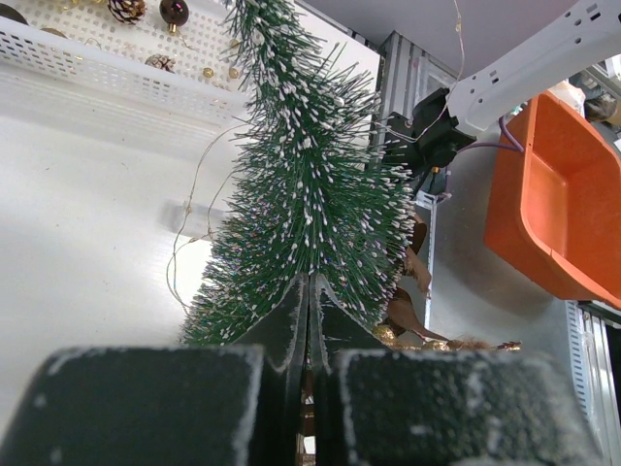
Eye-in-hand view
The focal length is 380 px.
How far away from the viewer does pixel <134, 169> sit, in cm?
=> Pixel <134, 169> sits about 44.3 cm away.
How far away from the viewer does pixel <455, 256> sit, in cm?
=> Pixel <455, 256> sits about 62.9 cm away.
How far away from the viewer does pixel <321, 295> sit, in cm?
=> Pixel <321, 295> sits about 11.6 cm away.
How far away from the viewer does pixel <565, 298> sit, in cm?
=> Pixel <565, 298> sits about 66.2 cm away.
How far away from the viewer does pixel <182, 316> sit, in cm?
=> Pixel <182, 316> sits about 41.5 cm away.
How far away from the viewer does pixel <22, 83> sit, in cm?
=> Pixel <22, 83> sits about 41.7 cm away.
